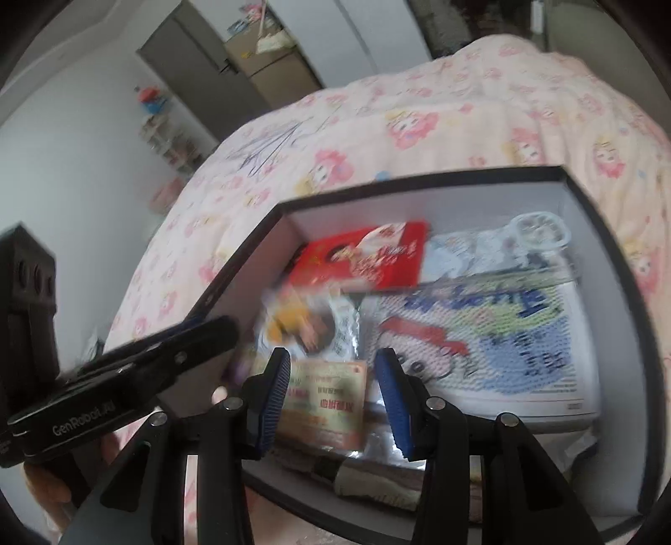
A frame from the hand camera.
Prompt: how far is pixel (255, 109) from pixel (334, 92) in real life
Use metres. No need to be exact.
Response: 1.52

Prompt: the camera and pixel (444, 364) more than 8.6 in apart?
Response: No

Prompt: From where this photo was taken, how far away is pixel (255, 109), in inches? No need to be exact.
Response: 72

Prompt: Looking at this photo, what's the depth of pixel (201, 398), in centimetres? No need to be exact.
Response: 17

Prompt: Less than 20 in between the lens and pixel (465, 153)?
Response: Yes

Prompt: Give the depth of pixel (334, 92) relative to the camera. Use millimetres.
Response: 783

